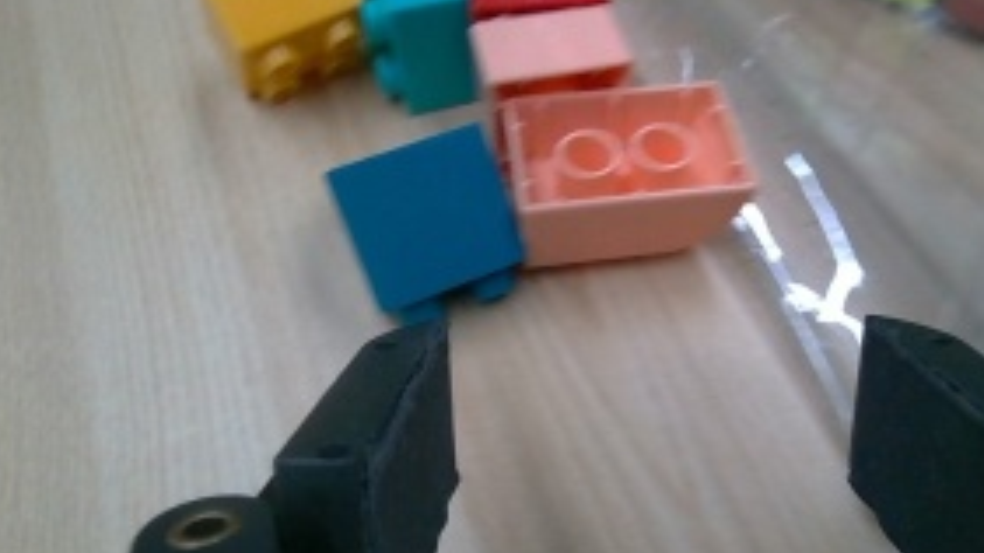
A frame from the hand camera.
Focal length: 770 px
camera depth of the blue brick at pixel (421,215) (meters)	0.148
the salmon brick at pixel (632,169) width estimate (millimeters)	35
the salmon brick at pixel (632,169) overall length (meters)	0.050
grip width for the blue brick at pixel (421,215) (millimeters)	30
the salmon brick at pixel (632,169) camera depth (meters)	0.160
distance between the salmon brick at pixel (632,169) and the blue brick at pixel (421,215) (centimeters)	4.4
